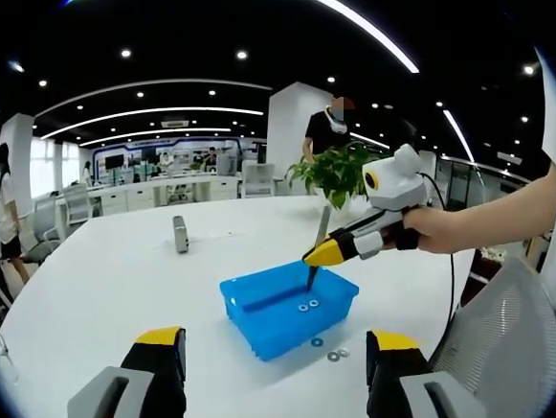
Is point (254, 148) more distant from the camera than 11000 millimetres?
nope
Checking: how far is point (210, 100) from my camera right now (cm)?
It's 402.3 centimetres away.
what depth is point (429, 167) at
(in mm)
Looks like 4489 millimetres.
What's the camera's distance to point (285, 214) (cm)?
87.8 centimetres from the camera.
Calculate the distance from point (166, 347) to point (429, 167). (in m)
That's roughly 6.318 metres.
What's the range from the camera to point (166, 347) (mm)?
About 67 millimetres.
